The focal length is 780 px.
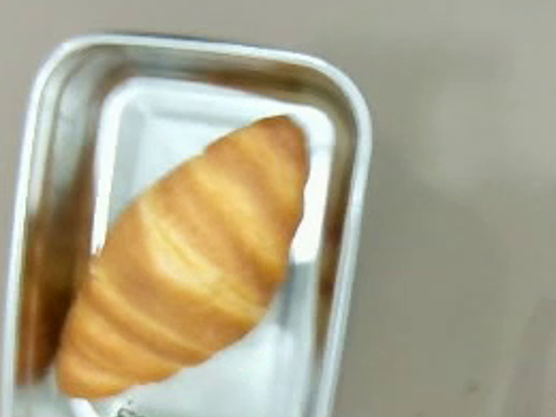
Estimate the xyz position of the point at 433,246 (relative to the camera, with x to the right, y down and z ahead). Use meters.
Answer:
(0.066, 0.016, 0.327)

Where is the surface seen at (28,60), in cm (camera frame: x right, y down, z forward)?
(-12.0, -7.0, 35.5)

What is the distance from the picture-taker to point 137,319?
11.23 inches

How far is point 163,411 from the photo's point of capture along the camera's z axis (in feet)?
1.13

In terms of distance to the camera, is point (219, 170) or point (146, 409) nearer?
point (219, 170)

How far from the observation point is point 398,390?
0.33m

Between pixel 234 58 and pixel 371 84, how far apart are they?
0.06 metres

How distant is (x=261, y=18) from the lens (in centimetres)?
33.7

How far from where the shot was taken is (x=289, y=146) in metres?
0.30

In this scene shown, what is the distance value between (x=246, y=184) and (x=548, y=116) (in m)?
0.14

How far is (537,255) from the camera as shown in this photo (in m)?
0.32

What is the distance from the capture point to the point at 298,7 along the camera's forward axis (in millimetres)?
335

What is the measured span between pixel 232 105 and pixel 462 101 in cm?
9.9

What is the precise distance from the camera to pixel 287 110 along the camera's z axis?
0.33m

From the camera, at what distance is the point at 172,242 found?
28.1 centimetres

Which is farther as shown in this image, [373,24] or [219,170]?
[373,24]

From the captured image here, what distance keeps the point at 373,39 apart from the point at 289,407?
0.543 ft

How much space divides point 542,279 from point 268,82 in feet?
0.48

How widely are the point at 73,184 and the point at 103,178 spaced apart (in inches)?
0.58

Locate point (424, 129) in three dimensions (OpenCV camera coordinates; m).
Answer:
(0.062, -0.034, 0.327)
